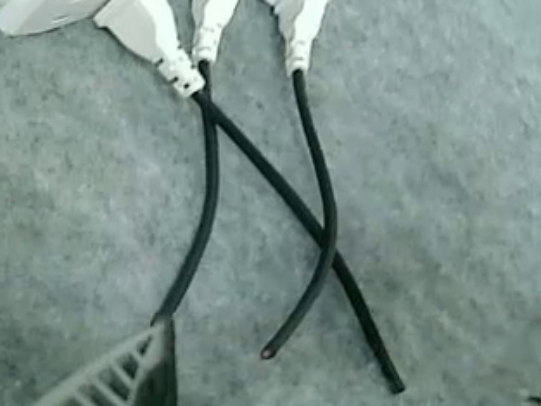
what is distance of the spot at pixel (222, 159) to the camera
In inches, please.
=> 10.3 in
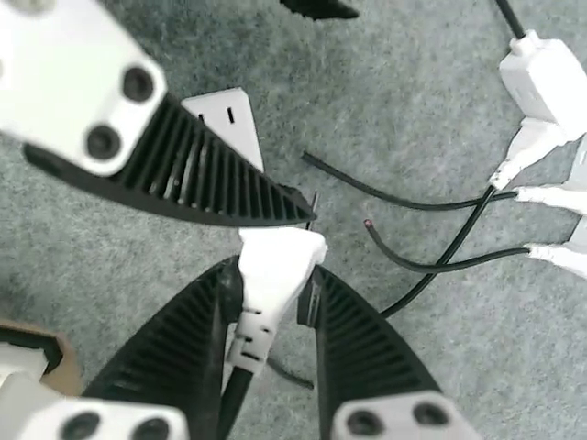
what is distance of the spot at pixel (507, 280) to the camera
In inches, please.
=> 10.1 in
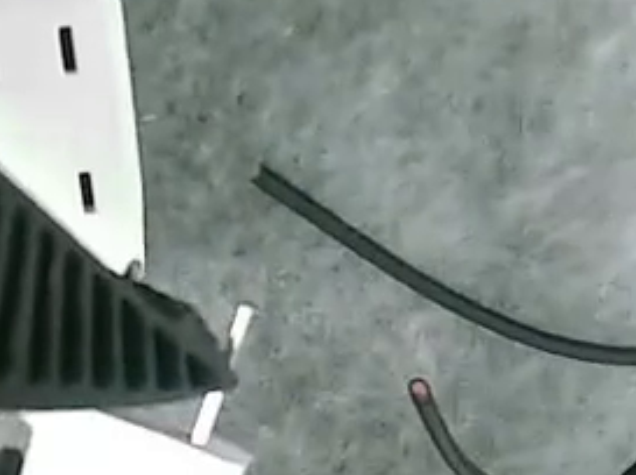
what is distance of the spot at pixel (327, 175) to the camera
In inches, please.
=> 7.6 in
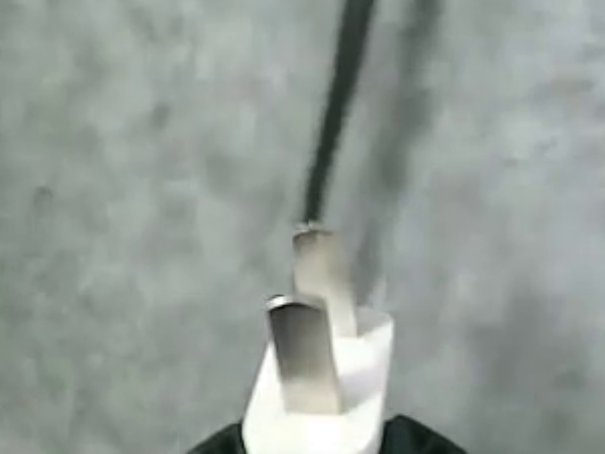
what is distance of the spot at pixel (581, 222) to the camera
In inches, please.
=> 4.8 in
